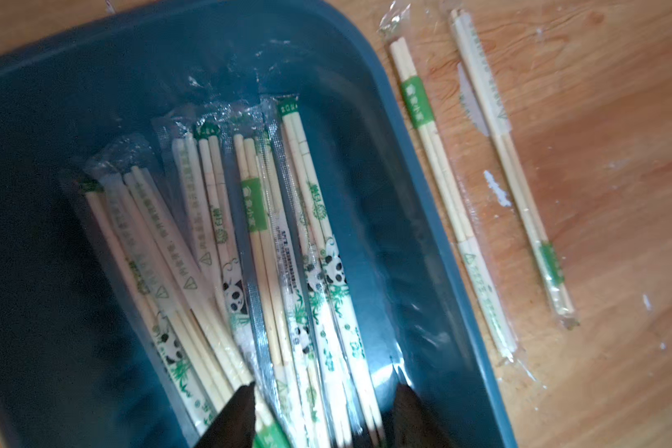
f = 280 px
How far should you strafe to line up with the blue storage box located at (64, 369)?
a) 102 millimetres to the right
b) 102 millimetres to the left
b)
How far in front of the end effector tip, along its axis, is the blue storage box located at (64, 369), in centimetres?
1.5 centimetres
